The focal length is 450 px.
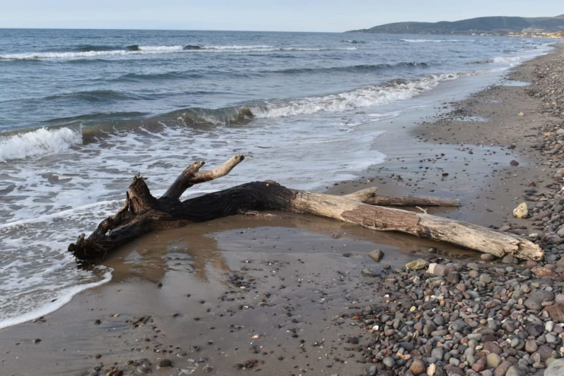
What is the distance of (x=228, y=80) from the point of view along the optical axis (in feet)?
80.4

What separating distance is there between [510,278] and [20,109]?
15605mm

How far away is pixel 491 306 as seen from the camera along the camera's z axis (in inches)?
147

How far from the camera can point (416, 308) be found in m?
3.91

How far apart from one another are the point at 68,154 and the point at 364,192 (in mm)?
7422

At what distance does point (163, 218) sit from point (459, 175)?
5.01 metres

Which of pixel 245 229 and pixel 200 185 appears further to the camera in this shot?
pixel 200 185

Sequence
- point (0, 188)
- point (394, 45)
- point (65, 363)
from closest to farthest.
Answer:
1. point (65, 363)
2. point (0, 188)
3. point (394, 45)

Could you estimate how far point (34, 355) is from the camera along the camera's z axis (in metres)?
3.54

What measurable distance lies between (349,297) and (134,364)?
1.95 m

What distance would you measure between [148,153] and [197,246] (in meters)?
5.49

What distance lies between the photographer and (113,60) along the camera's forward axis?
34.8 metres

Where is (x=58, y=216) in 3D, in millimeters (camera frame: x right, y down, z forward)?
(-3185, 408, 6480)

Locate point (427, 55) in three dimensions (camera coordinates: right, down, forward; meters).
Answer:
(15.48, -14.10, 48.47)

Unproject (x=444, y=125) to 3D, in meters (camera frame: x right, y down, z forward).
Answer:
(4.42, -1.70, 12.38)

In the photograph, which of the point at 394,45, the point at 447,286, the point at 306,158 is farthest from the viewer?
the point at 394,45

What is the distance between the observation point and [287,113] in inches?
635

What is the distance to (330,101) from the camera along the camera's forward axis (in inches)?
704

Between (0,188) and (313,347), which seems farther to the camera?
(0,188)

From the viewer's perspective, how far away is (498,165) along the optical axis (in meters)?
8.29

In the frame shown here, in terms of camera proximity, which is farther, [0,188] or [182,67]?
[182,67]

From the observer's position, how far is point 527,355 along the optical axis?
303 cm

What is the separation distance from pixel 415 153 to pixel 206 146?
16.5 ft
